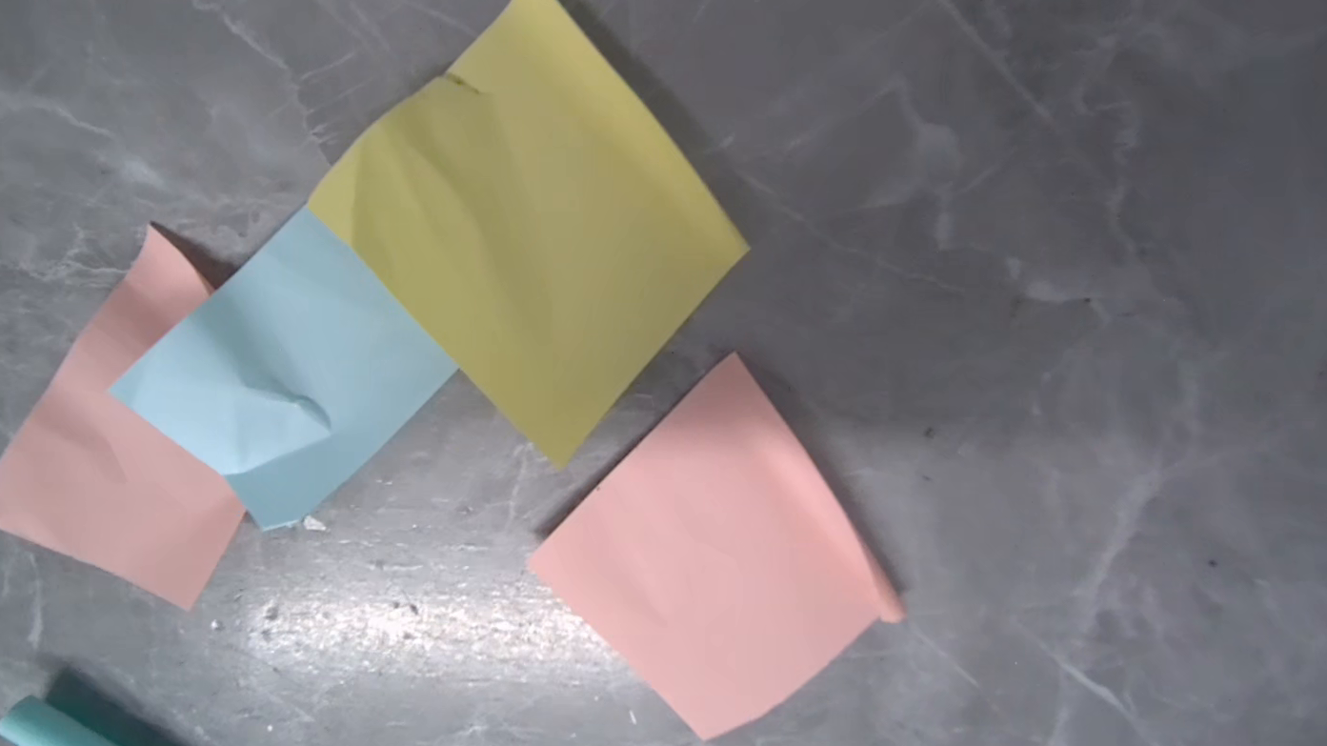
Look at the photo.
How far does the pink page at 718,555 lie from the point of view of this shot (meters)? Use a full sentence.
The pink page at 718,555 has a depth from the camera of 0.168 m.
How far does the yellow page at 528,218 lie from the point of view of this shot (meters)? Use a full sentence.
The yellow page at 528,218 has a depth from the camera of 0.149 m.
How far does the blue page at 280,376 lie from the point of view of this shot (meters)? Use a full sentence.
The blue page at 280,376 has a depth from the camera of 0.157 m.
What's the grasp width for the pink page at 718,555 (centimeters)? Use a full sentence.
The span of the pink page at 718,555 from edge to edge is 7.0 cm.
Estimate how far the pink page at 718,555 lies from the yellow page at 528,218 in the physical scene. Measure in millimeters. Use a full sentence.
Measured in 3D, the distance from the yellow page at 528,218 to the pink page at 718,555 is 92 mm.
